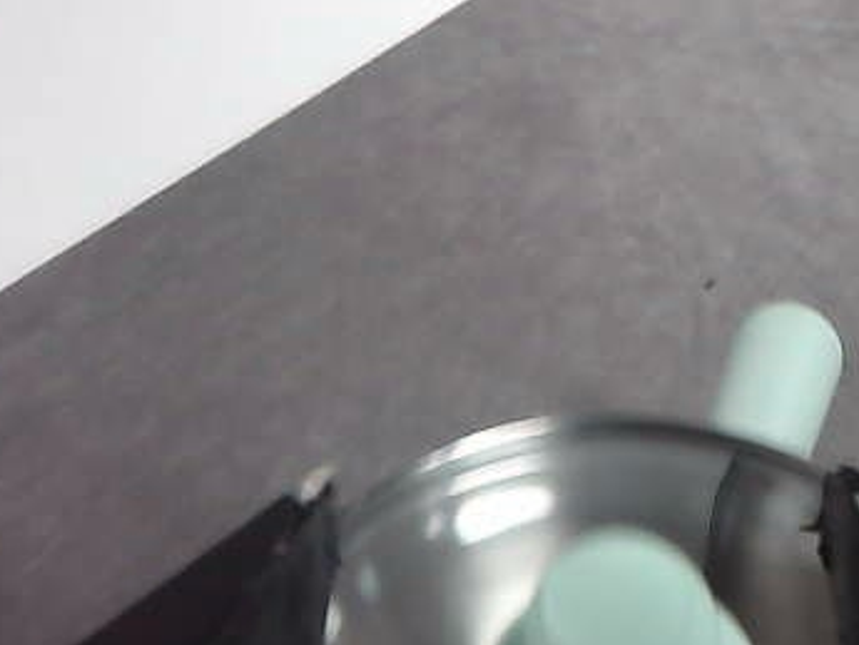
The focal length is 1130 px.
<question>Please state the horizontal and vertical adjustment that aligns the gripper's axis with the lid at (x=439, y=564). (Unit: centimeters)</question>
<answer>3.3 cm left, then 9.1 cm down.</answer>
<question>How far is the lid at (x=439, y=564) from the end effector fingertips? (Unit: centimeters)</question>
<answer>14.9 cm.</answer>
